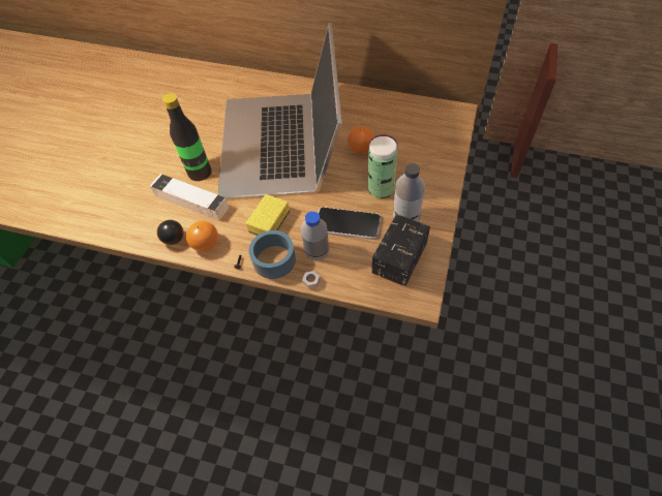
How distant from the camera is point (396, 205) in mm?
1068

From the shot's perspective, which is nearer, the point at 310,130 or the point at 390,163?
the point at 390,163

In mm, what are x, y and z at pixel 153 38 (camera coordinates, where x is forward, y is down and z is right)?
(1528, -643, -543)

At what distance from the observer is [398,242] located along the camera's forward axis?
1018 millimetres

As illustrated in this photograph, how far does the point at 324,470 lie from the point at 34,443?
1.036 meters

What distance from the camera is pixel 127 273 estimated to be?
2.167m

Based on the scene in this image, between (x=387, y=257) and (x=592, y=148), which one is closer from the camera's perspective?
(x=387, y=257)

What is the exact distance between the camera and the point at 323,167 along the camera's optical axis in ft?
3.660

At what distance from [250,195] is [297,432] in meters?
0.975

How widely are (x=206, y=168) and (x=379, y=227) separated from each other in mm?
451

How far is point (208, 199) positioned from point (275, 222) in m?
0.171

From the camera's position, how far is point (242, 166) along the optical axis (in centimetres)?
123.2

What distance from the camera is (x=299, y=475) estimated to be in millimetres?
1676

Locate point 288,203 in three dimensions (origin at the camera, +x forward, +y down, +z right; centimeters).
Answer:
(113.3, -10.4, -9.8)

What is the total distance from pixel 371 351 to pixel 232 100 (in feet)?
3.498

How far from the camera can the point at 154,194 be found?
120.2 centimetres

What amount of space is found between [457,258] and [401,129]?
0.970 m

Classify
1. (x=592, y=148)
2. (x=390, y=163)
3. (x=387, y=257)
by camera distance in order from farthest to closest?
(x=592, y=148) > (x=390, y=163) > (x=387, y=257)

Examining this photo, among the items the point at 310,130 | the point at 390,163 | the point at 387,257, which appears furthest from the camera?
the point at 310,130

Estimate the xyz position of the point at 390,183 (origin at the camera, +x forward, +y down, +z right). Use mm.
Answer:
(1124, -150, 138)

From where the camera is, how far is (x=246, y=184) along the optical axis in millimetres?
1199

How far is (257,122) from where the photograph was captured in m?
1.318
